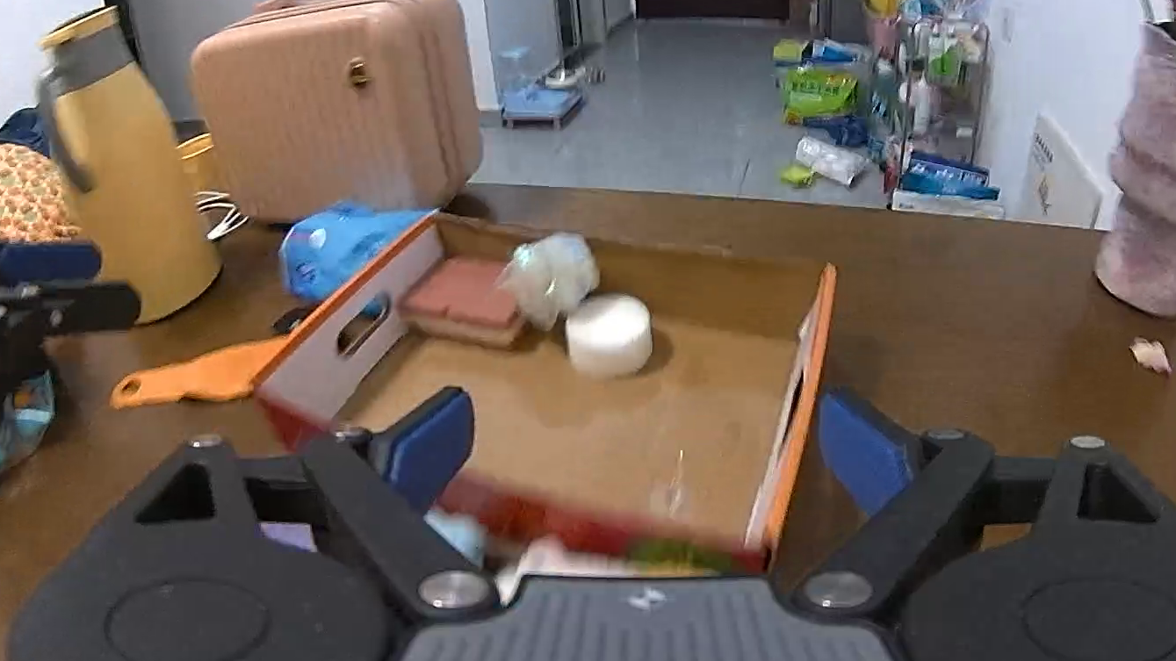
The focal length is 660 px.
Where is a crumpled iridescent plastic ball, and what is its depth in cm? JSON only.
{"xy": [551, 275], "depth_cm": 44.7}
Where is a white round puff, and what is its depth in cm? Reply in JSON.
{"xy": [610, 334], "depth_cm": 44.2}
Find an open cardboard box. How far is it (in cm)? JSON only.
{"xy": [811, 340], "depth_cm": 38.2}
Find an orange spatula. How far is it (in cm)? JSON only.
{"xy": [186, 375], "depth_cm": 45.4}
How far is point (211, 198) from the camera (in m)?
0.742
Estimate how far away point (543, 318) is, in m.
0.455
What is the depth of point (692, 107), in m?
3.109
